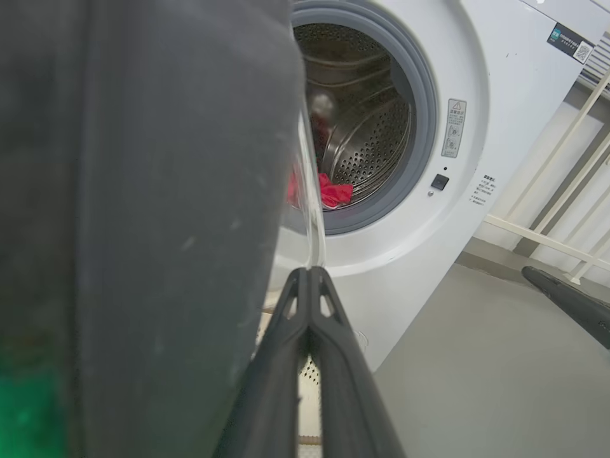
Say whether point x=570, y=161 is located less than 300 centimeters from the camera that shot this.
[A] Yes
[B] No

A

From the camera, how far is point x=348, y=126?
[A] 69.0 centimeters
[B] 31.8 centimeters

A

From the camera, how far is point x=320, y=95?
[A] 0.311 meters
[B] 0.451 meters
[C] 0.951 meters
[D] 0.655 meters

D

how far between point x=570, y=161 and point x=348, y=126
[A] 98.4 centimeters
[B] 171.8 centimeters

A

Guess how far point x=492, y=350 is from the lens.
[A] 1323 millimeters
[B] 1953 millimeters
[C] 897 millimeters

C

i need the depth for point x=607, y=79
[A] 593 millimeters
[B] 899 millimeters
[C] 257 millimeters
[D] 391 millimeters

B

